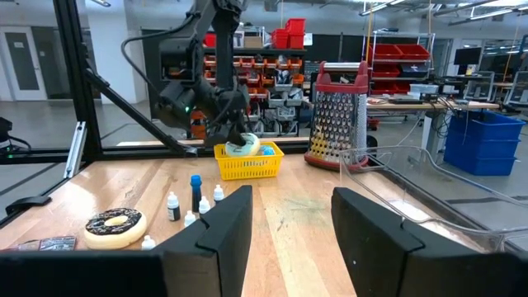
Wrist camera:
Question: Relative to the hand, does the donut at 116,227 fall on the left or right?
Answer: left

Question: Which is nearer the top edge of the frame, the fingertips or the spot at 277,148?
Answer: the spot at 277,148

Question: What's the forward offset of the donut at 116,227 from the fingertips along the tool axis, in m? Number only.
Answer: 0.215

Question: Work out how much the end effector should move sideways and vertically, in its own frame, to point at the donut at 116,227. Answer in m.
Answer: left by 0.218 and down by 0.178

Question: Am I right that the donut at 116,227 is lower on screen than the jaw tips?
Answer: yes

